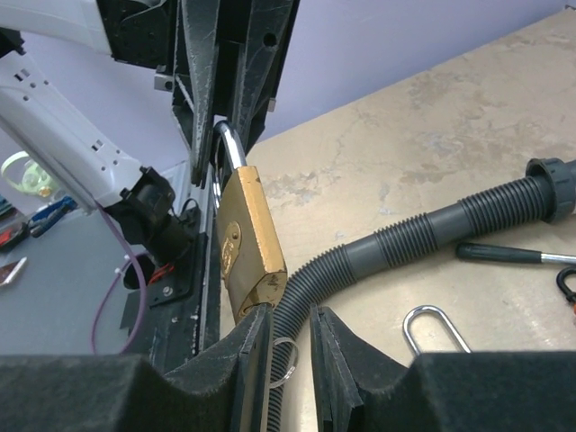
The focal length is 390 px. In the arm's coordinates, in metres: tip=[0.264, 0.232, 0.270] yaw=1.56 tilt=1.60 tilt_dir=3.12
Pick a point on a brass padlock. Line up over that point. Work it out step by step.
Brass padlock: pixel (254, 269)
Spot straight below the gripper: below the picture
Offset right in the picture ≈ -0.008 m
Offset up in the picture ≈ 0.013 m
Picture right, in the arm's axes = (cos(yaw), sin(yaw)) = (cos(1.56), sin(1.56)) = (0.011, 1.000)
Picture up, in the arm's axes = (-sin(yaw), cos(yaw)) = (-1.000, 0.011)
Move = offset right × picture right + offset up × picture up = -0.008 × (0.011, 1.000) + 0.013 × (-1.000, 0.011) = (-0.013, -0.008) m
Goal = tip + move = (0.264, 0.232) + (-0.013, -0.008) = (0.251, 0.224) m
Length of the move = √((-0.013)² + (-0.008)²) = 0.015 m
Lined up already (within 0.02 m)? 0.015 < 0.02, so yes
